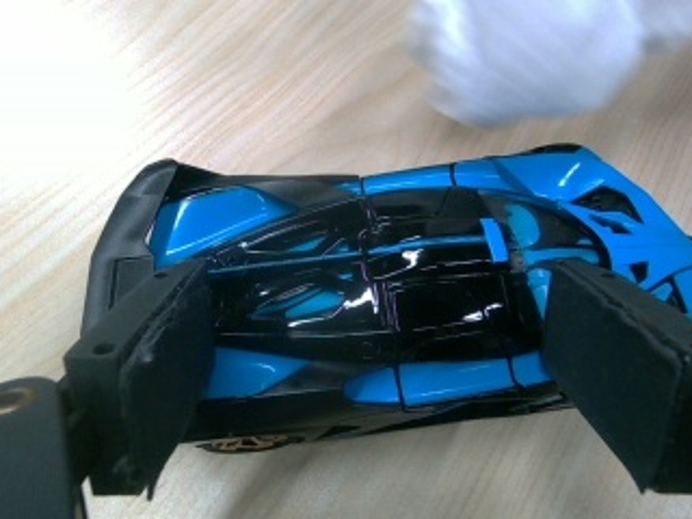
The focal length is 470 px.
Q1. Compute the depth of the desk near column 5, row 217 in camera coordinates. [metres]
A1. 0.150

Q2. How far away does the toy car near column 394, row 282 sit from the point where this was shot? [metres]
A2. 0.093

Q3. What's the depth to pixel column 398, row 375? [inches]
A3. 3.9

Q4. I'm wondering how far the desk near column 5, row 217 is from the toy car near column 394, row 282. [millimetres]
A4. 135

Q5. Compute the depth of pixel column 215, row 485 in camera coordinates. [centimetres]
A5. 11.2

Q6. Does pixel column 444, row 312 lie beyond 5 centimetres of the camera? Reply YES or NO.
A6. YES

